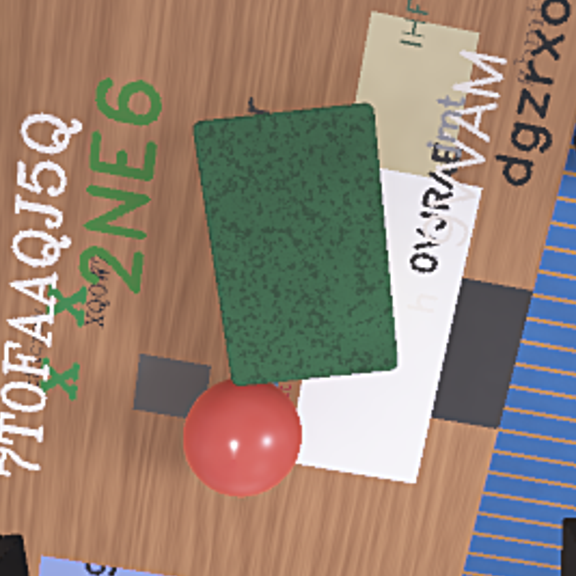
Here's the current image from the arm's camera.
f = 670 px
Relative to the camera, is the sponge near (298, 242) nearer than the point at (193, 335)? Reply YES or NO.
YES
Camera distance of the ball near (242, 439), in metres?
0.22m
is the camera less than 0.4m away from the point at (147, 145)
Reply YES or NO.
YES
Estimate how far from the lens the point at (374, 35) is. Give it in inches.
9in
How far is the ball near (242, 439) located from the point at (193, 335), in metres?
0.05m
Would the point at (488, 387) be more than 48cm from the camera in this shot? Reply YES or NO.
NO
